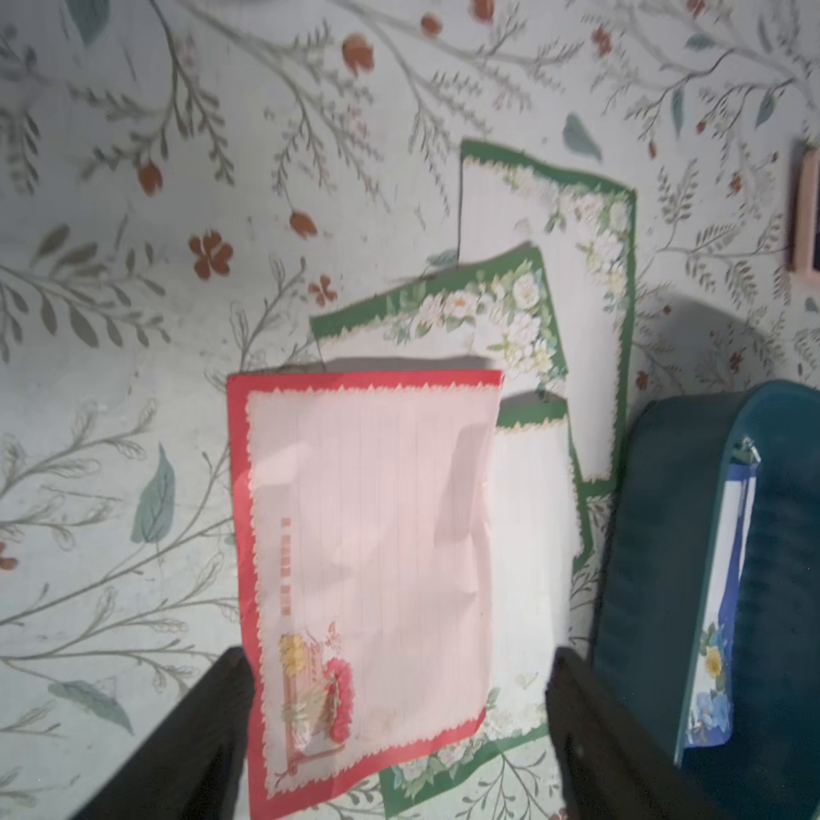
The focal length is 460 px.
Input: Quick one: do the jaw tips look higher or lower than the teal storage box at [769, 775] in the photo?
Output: higher
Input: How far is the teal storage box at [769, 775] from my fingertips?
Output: approx 357 millimetres
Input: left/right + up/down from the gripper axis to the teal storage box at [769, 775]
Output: right by 240 millimetres, down by 244 millimetres
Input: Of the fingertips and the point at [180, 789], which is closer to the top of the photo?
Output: the fingertips
